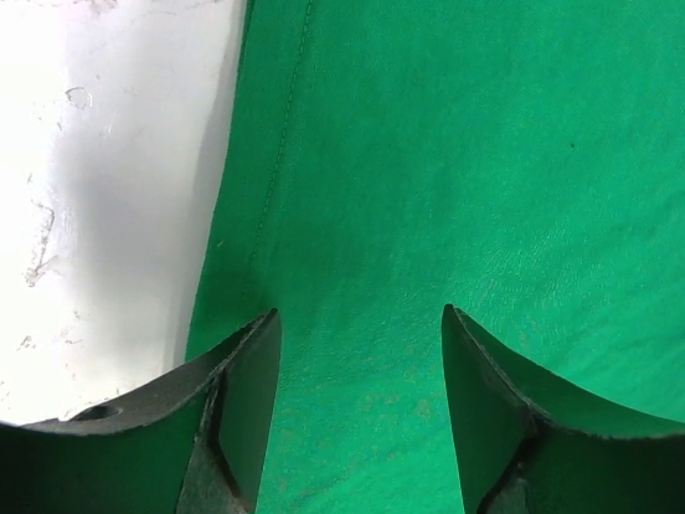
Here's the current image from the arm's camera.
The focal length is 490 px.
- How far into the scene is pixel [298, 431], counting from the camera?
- 7.0 inches
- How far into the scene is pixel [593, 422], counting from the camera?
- 2.6 inches
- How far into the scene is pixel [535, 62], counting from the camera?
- 6.5 inches
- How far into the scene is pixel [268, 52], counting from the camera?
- 5.2 inches
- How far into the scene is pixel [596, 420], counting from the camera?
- 2.6 inches
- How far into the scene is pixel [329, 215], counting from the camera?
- 6.0 inches
